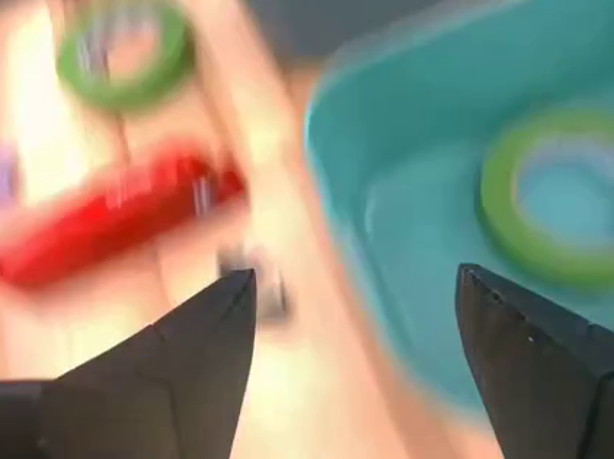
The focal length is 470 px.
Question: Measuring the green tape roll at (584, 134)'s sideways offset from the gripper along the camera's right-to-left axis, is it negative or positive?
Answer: negative

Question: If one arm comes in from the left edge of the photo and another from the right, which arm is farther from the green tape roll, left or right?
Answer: left

